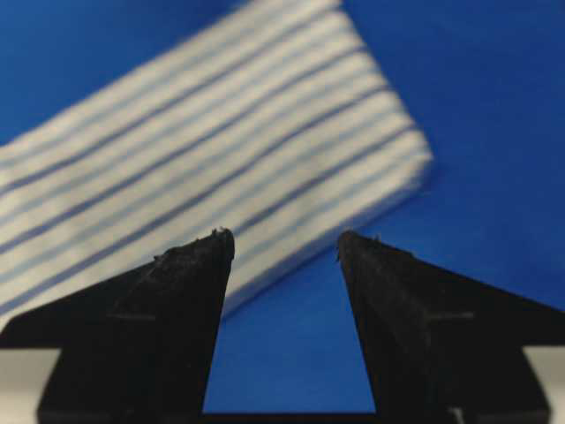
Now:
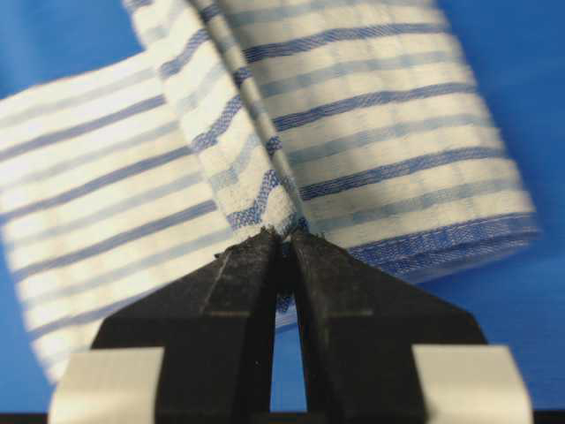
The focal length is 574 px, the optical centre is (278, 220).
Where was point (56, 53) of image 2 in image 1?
out of view
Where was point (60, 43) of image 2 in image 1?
out of view
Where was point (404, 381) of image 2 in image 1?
on the gripper
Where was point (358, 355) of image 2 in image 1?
on the gripper
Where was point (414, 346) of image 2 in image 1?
on the gripper
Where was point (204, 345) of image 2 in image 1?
on the gripper
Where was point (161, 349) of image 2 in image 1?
on the gripper
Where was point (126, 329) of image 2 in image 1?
on the gripper
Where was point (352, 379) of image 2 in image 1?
on the gripper
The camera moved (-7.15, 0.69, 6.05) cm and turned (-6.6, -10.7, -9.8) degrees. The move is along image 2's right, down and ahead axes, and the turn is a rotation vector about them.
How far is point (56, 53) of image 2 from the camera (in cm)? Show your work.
In image 1: out of view, so can't triangulate
Depth ~ 25.7 cm
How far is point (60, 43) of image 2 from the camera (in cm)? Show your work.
In image 1: out of view, so can't triangulate
Depth ~ 25.8 cm
